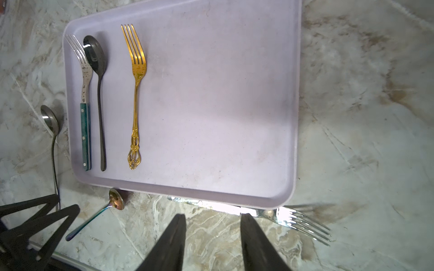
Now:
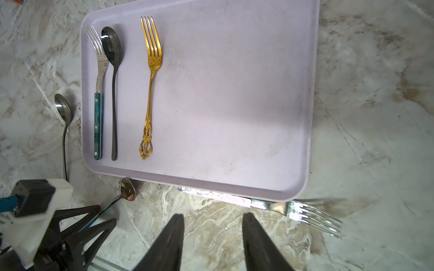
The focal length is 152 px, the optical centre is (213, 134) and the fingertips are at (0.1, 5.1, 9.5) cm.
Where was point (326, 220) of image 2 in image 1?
[316, 226]
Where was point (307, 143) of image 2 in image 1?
[294, 149]
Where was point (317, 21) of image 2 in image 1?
[299, 24]
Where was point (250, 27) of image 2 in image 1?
[233, 31]
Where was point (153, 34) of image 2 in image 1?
[135, 42]
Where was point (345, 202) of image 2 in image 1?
[334, 207]
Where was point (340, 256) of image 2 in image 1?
[331, 261]
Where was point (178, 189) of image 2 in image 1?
[168, 199]
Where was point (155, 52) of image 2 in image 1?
[139, 60]
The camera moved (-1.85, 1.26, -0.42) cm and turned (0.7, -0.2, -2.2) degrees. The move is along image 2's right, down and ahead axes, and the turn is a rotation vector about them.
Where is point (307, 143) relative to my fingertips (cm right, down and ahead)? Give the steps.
Match in image 1: (294, 149)
Lens distortion: small
With the camera's turn undone = (294, 149) rotated by (-0.7, 0.2, 2.2) degrees = (294, 154)
Shift in x = 294 - 307 = -13 px
Pixels from centre = 294 - 213 = 81 px
Depth = (focal length * move right - pixels from centre * move ahead) / shift = (152 * (-1.85) - 81 * (-0.42)) / (-13) = (-281.2 - (-34.02)) / (-13) = -247.18 / (-13) = 19.0 cm
Right of the camera = (x - centre x) * depth / focal length = (307 - 213) * 19.0 / 152 = 11.8 cm
Down from the camera = (y - centre y) * depth / focal length = (143 - 134) * 19.0 / 152 = 1.1 cm
Offset = (right, down, depth) - fingertips = (11.8, 1.1, 19.0) - (0.1, 5.1, 9.5) = (11.7, -4.0, 9.5) cm
If I closed now, would that point be between the fingertips? no
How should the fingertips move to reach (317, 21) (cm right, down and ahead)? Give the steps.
Match in image 1: (299, 24)
Lens distortion: small
With the camera's turn undone = (299, 24) rotated by (-0.7, 0.2, 2.2) degrees = (303, 30)
Shift in x = 303 - 317 = -14 px
Pixels from centre = 303 - 213 = 90 px
Depth = (focal length * move right - pixels from centre * move ahead) / shift = (152 * (-1.85) - 90 * (-0.42)) / (-14) = (-281.2 - (-37.8)) / (-14) = -243.4 / (-14) = 17.4 cm
Right of the camera ~ 11.9 cm
Down from the camera ~ -12.1 cm
Offset = (right, down, depth) - fingertips = (11.9, -12.1, 17.4) - (0.1, 5.1, 9.5) = (11.8, -17.2, 7.9) cm
If I closed now, would that point be between the fingertips? no
